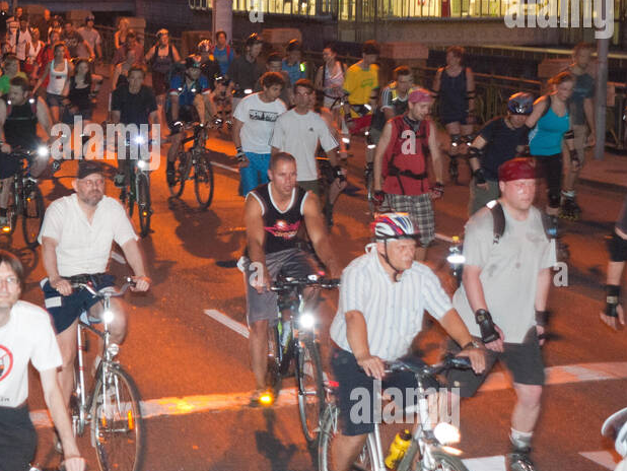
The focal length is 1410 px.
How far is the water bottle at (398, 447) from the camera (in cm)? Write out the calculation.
Edge pixels: (408, 429), (388, 468)
Physical size ≈ 20.6 cm
Size in pixels = √((408 - 388)² + (468 - 429)²) = 44 px
Depth = focal length · physical size / size in pixels = 1410 · 20.6 / 44 = 660.1 cm
